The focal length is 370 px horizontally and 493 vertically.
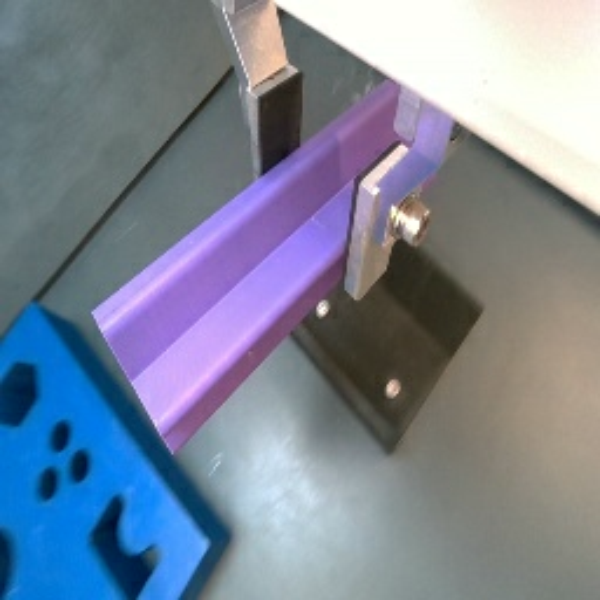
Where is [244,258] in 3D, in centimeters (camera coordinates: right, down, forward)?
(-1.7, -1.1, 12.7)

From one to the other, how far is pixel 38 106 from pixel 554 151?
1.378 ft

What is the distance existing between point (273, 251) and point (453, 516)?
224 mm

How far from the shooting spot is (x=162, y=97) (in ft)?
1.265

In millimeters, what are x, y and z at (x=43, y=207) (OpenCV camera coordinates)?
(-249, -71, 362)

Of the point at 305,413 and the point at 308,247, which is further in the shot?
the point at 305,413

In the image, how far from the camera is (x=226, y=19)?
0.120 m

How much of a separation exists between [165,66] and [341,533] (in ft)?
1.225

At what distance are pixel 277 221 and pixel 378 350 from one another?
0.190m

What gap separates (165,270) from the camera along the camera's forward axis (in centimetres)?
11.0

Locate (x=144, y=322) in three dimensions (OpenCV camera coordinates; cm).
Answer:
(-4.4, 0.4, 10.8)

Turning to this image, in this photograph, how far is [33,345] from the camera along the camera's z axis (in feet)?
1.014

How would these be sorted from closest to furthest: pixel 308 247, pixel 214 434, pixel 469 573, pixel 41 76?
pixel 308 247 → pixel 469 573 → pixel 214 434 → pixel 41 76

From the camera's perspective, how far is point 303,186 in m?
0.138

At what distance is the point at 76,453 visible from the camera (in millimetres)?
279

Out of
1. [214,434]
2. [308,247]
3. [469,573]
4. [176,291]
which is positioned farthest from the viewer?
[214,434]

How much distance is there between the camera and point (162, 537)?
0.251 meters

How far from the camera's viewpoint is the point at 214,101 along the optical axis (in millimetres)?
409

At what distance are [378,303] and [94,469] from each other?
242mm

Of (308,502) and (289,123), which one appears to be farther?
(308,502)

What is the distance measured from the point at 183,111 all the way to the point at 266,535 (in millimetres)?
328

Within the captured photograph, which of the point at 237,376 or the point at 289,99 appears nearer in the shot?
the point at 237,376

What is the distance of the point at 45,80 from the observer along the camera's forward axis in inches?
13.49
